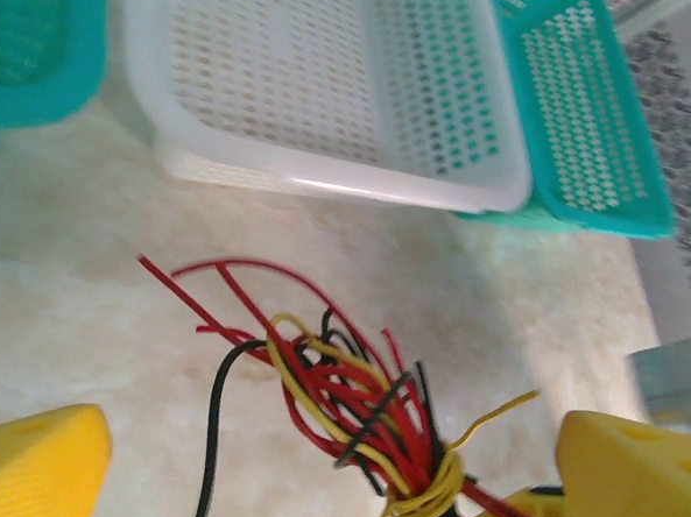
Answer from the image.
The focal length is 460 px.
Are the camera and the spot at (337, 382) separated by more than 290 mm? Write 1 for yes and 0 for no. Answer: 0
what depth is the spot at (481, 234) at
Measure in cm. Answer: Around 46 cm.
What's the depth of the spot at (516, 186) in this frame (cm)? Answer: Around 31 cm.
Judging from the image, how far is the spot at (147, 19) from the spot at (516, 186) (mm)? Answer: Around 240 mm.
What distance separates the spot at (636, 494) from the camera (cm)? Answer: Around 7 cm.
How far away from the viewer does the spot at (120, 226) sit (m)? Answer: Around 0.25 m.
